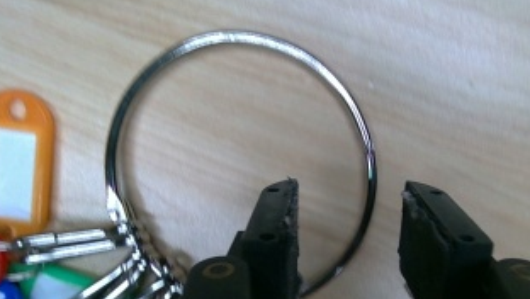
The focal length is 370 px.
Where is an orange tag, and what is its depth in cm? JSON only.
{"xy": [14, 146], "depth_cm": 11.5}
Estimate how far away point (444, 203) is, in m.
0.088
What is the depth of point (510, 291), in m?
0.065
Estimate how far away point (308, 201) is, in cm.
12.6
